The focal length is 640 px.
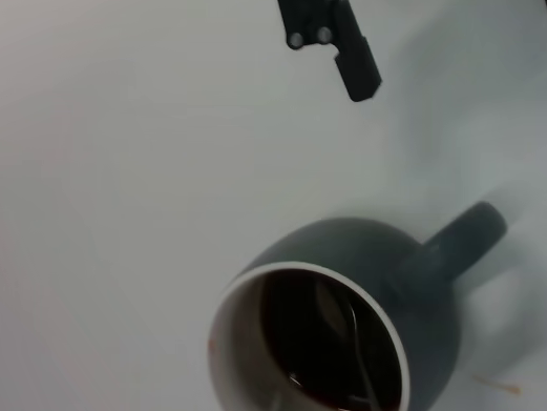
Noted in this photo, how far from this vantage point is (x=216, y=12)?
12.69 inches

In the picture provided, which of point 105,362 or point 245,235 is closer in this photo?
point 245,235

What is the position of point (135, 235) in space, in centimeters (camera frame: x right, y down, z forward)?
(-7.8, 1.7, 35.9)

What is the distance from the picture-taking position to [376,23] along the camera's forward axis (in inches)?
11.50

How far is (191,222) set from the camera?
0.34 metres

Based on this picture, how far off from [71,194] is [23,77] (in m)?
0.08

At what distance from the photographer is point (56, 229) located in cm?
38.1

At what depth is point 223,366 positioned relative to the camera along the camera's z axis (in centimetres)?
25.3

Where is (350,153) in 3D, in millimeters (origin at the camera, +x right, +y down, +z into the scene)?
(36, -24, 304)

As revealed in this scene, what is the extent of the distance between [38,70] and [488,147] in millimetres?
253

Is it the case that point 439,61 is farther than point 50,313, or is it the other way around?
point 50,313

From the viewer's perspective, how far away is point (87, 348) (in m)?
0.38

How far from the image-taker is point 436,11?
0.924ft

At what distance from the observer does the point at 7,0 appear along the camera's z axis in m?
0.37

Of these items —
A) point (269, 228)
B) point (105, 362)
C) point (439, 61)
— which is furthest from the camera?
point (105, 362)

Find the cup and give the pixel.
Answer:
[433,309]

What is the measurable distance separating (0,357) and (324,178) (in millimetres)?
253

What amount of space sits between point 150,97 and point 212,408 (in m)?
0.17
